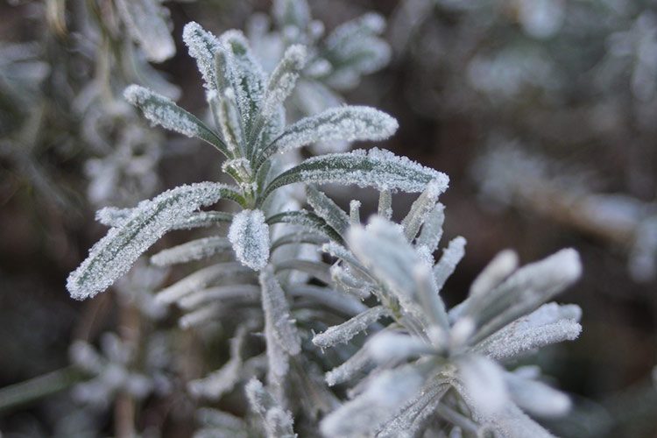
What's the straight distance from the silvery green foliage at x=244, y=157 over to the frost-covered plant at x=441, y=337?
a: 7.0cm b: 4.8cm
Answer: b
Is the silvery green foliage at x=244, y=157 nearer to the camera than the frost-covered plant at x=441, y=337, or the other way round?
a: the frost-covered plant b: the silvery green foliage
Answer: a
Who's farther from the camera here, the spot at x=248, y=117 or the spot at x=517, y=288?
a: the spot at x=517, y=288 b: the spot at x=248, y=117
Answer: b
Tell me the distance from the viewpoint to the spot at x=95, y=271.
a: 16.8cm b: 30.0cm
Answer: a
